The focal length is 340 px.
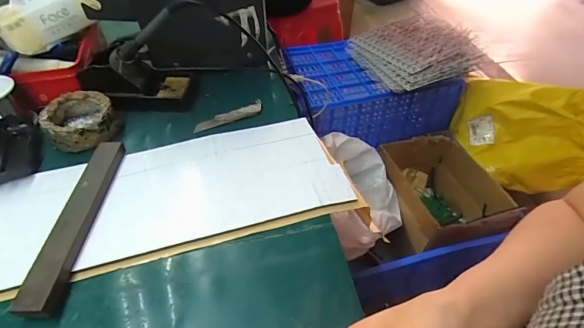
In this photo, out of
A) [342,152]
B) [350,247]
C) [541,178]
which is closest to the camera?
[350,247]

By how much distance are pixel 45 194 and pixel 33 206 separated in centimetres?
2.0

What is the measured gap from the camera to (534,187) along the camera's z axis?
3.525 feet

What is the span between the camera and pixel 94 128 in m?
0.44

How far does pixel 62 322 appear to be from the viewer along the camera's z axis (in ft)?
0.99

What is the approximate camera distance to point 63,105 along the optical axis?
46.3cm

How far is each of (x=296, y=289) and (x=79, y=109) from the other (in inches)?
15.44

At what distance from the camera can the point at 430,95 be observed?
1091 millimetres

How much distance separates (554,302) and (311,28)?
137.5 cm

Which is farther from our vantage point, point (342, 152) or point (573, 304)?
point (342, 152)

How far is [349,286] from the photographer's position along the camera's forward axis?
1.061ft

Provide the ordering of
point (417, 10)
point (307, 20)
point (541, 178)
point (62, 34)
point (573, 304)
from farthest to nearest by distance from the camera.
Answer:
point (417, 10)
point (307, 20)
point (541, 178)
point (62, 34)
point (573, 304)

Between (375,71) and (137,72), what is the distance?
0.78m

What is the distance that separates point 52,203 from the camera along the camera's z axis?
378 mm

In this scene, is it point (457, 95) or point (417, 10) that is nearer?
point (457, 95)

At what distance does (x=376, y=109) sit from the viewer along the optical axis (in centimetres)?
107.2

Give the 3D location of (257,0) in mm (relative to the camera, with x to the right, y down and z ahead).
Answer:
(-50, -236, 493)

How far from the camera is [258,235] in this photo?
36.1 centimetres

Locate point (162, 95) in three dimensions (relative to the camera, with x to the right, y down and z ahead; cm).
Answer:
(-18.3, -9.7, 48.6)

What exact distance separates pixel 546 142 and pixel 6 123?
1260 mm

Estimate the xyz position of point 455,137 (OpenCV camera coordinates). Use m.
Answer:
(0.531, -0.086, 1.112)

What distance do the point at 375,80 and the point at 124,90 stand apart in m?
0.79

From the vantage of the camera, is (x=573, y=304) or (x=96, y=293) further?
(x=96, y=293)
